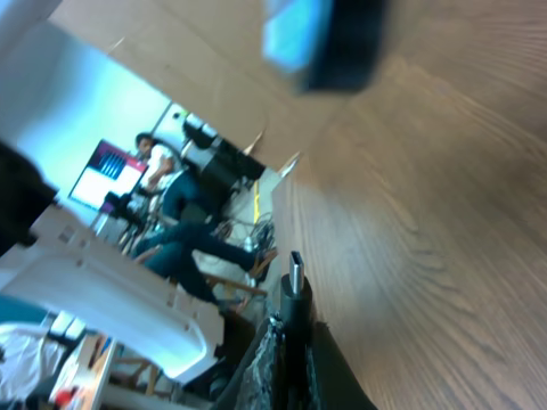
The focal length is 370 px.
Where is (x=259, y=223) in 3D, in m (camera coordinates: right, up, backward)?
(-0.109, -0.155, -3.081)

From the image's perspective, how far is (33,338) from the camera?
2.412 metres

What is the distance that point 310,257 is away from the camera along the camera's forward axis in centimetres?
62.5

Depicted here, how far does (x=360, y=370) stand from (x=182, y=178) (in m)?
3.341

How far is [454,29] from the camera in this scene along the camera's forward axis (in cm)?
61.2

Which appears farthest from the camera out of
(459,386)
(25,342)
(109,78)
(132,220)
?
(109,78)

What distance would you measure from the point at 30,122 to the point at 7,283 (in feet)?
13.126

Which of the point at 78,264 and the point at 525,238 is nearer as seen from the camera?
the point at 525,238

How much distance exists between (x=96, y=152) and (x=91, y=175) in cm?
18.0

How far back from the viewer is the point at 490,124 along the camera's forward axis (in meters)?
0.432

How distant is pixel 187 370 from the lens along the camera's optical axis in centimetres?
39.5

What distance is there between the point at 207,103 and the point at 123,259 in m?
0.507

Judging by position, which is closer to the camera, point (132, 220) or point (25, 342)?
point (25, 342)

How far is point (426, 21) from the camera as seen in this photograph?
2.334ft

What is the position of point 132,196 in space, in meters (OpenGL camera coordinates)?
(-1.049, 0.064, -2.882)

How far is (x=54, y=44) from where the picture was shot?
11.271 ft

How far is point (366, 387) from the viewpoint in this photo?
396 mm

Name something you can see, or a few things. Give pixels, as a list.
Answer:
- phone (326, 40)
